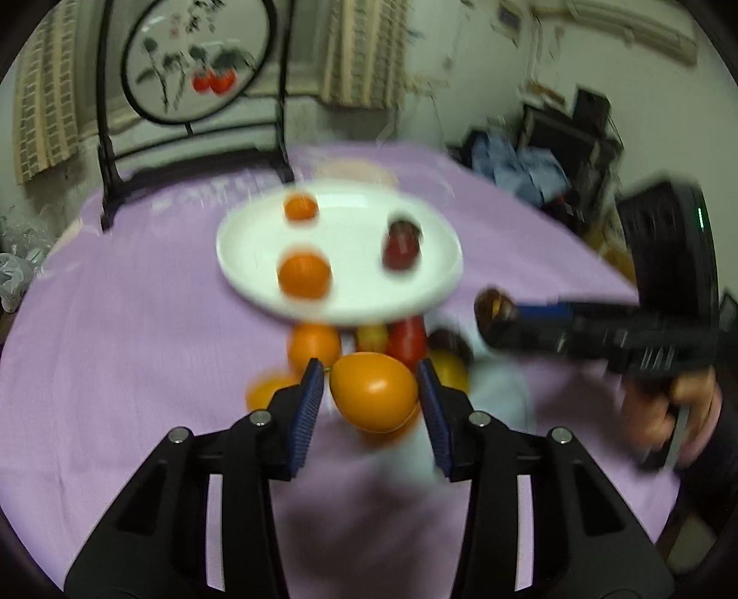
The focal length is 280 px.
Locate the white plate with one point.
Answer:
(240,257)

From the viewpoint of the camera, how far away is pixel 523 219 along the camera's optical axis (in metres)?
0.456

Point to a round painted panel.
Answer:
(193, 69)

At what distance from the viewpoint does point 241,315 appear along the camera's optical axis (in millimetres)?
224

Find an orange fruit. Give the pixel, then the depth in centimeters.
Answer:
[373, 392], 10.0 centimeters

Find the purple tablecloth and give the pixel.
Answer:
(115,346)

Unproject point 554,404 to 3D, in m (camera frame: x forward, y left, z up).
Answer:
(0.188, -0.157, -0.095)

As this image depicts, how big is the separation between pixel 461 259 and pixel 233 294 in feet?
0.724

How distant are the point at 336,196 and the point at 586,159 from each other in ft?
4.486

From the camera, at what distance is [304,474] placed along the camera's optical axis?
139mm

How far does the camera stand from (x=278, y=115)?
0.414 meters

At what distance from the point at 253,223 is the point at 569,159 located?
1.508 meters

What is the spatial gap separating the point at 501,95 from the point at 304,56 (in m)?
1.092

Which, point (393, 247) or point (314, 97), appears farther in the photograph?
point (314, 97)

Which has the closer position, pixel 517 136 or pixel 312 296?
pixel 312 296

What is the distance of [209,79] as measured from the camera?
30.5 cm

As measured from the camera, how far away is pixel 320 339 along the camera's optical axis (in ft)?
0.602

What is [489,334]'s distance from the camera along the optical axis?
13.8 cm

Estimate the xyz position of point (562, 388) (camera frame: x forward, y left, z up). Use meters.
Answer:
(0.200, -0.173, -0.086)

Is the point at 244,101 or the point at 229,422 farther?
the point at 244,101

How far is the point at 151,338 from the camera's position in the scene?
0.187 meters
